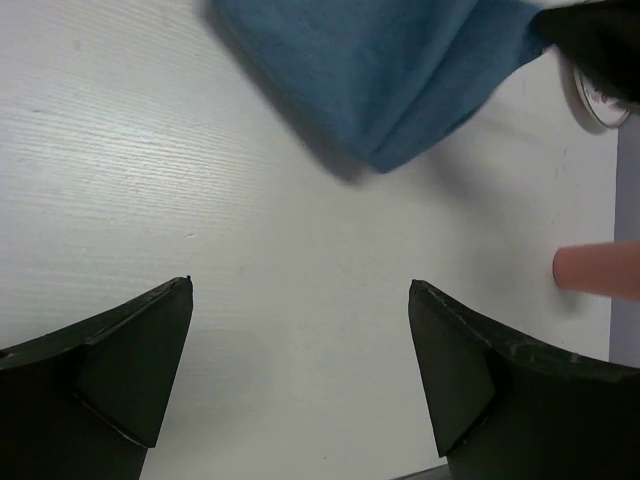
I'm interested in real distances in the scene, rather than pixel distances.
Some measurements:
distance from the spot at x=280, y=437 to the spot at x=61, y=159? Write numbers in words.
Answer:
Twenty-seven centimetres
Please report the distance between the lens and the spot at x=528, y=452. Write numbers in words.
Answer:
Seven centimetres
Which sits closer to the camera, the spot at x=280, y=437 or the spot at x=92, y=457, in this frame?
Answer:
The spot at x=92, y=457
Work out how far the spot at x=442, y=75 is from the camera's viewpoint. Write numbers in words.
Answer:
Thirty centimetres
